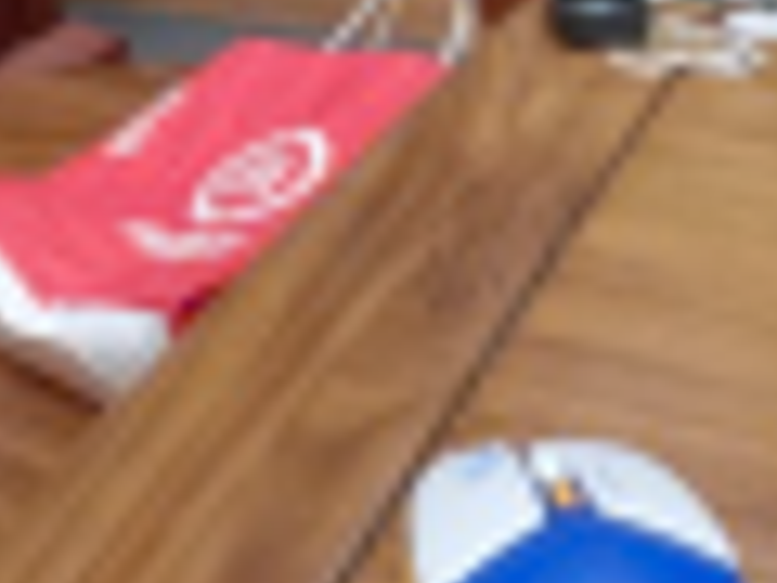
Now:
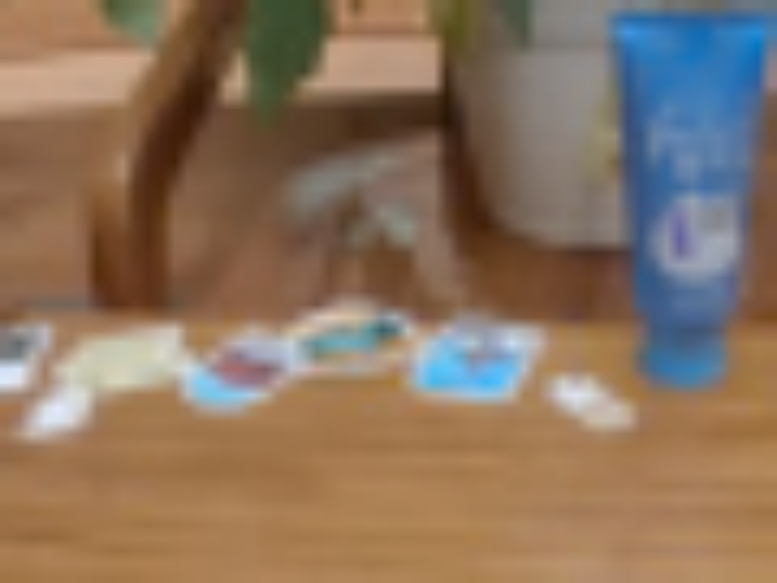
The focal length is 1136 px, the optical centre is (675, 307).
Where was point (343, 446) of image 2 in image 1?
out of view
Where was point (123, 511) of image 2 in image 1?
out of view
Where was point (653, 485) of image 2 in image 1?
out of view
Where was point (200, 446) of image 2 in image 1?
out of view
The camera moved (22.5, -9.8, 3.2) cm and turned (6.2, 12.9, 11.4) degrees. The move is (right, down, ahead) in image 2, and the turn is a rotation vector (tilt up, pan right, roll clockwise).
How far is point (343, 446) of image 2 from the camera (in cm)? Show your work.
Match in image 1: out of view, so can't triangulate
Depth by eye ≈ 44.1 cm
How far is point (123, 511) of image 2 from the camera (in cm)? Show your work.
Match in image 1: out of view, so can't triangulate
Depth by eye ≈ 39.4 cm
